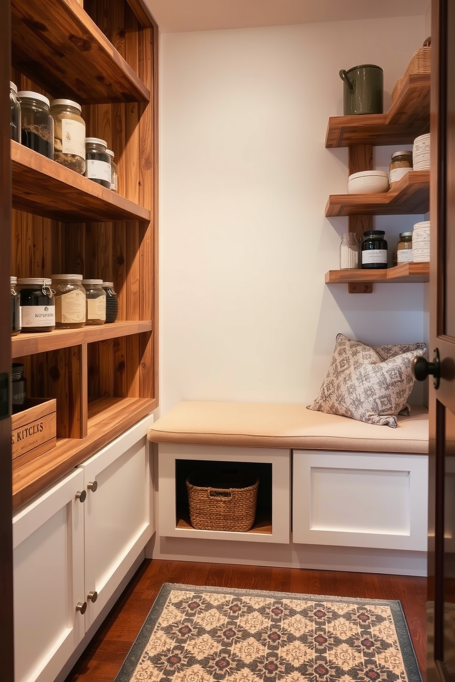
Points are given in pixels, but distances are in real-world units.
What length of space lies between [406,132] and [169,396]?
1630 millimetres

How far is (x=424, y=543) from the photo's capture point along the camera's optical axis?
2080 millimetres

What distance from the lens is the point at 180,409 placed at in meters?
2.45

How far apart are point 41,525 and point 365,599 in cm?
127

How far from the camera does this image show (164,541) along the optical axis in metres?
2.32

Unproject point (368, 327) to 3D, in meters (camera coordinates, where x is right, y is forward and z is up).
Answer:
(0.66, 2.53, 0.06)

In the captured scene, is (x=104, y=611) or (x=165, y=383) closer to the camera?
(x=104, y=611)

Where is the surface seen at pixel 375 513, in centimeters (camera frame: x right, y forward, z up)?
(59, 212, -68)

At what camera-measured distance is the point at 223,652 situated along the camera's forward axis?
1.66 metres

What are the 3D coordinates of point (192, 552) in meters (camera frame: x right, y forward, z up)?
(-0.15, 2.30, -0.91)

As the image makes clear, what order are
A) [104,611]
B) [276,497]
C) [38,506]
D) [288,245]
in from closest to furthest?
[38,506] → [104,611] → [276,497] → [288,245]

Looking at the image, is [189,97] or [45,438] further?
[189,97]

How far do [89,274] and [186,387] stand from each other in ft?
2.35

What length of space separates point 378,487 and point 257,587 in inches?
24.0

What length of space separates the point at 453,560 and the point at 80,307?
1322 millimetres

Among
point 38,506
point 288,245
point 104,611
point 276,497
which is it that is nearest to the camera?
point 38,506

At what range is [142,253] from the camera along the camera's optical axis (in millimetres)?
2443

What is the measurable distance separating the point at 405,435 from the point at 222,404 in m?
0.86

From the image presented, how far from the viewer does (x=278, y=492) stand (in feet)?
7.07

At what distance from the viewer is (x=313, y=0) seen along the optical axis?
2285 mm

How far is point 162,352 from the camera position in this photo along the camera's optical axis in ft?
8.73

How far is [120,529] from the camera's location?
1.94 m

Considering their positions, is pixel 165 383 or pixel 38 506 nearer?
pixel 38 506
